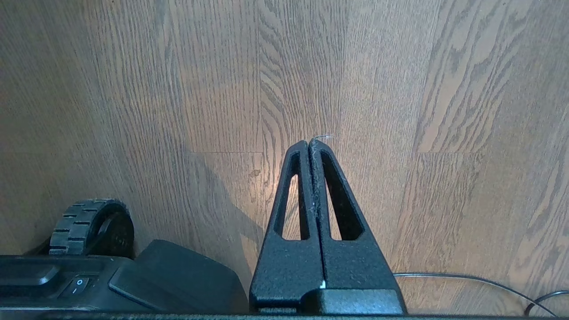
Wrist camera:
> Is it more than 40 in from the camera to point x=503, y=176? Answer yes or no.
No
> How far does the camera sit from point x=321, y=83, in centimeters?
43.0
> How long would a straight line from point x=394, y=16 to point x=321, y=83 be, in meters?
0.132
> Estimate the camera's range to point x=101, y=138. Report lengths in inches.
18.8
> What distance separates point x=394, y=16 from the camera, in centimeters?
39.0
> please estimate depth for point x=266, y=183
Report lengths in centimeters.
50.5
